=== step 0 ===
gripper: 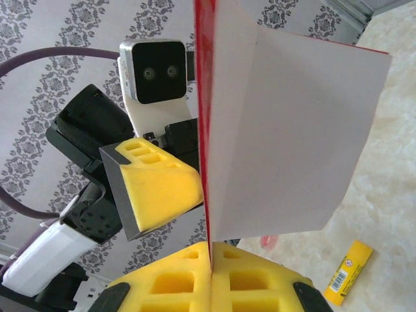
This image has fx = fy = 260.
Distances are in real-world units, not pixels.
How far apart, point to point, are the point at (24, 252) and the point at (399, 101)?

637 mm.

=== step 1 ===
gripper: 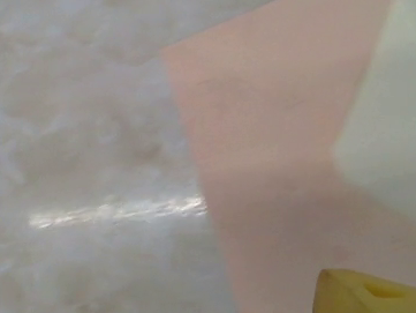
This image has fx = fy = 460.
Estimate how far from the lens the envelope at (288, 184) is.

213 mm.

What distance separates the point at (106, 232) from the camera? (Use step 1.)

236 mm.

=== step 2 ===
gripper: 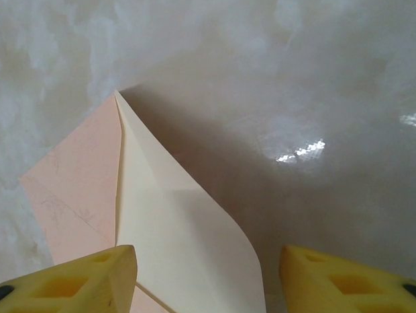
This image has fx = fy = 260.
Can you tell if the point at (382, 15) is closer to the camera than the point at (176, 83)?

Yes.

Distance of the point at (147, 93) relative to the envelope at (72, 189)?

82 mm.

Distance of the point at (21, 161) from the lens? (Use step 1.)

250 mm.

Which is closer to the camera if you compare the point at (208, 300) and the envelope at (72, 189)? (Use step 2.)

The point at (208, 300).

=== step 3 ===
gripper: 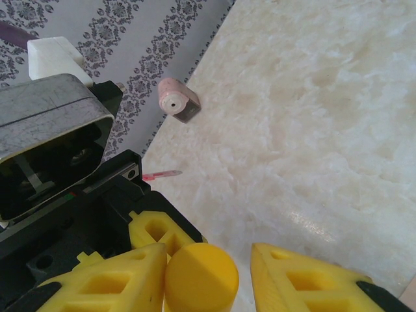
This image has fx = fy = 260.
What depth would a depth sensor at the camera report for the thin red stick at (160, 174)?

569 mm.

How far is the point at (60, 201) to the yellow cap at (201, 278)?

83 mm.

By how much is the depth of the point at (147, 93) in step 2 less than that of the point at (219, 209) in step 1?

93 mm.

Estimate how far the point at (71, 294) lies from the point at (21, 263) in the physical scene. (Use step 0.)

100 mm.

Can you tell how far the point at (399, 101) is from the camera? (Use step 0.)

438 mm.

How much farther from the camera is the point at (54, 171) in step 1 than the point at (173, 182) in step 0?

128 mm.

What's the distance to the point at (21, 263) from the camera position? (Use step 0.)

342 mm.

